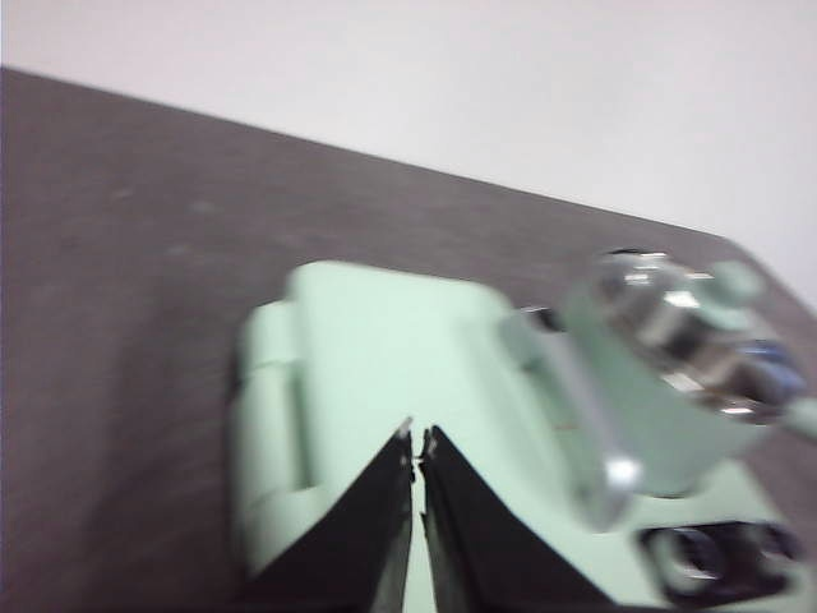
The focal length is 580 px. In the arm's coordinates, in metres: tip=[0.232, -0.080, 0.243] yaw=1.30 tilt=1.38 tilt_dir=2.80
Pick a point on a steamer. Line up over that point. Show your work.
Steamer: pixel (651, 397)
Going straight down, the gripper lands: below the picture
Gap right in the picture ≈ 0.178 m
Gap up in the picture ≈ 0.176 m
Picture right, in the arm's axes = (cos(yaw), sin(yaw)) = (cos(1.30), sin(1.30)) = (0.267, 0.964)
Picture up, in the arm's axes = (-sin(yaw), cos(yaw)) = (-0.964, 0.267)
Move = gap right · picture right + gap up · picture up = 0.178 · (0.267, 0.964) + 0.176 · (-0.964, 0.267) = (-0.122, 0.219) m
Target = tip + move = (0.232, -0.080) + (-0.122, 0.219) = (0.110, 0.139) m
Distance to move = √((-0.122)² + 0.219²) = 0.251 m
Already lined up (within 0.02 m)? 0.251 ≥ 0.02, so no
